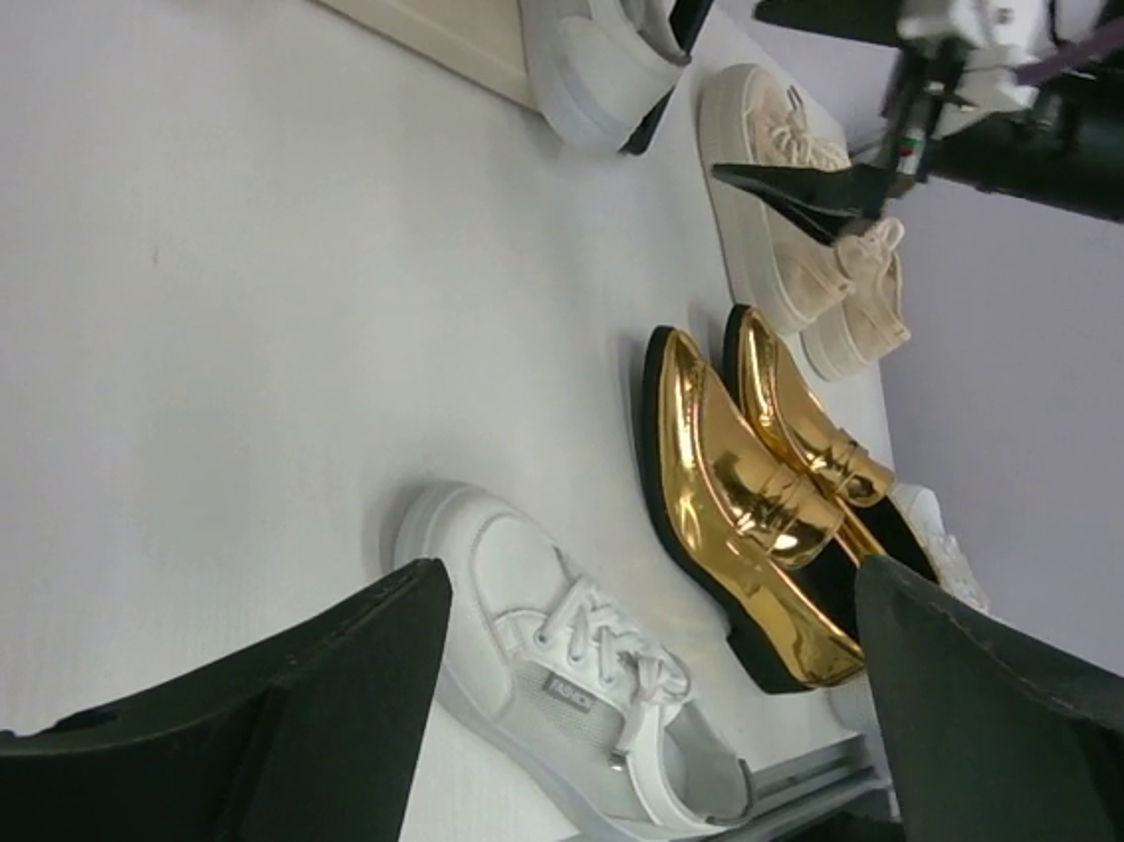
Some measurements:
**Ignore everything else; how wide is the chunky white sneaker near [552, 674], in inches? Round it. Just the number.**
4

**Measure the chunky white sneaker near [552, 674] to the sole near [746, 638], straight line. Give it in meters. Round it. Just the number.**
0.23

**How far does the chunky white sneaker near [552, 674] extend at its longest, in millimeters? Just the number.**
220

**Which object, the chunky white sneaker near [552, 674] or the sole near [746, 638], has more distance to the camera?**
sole

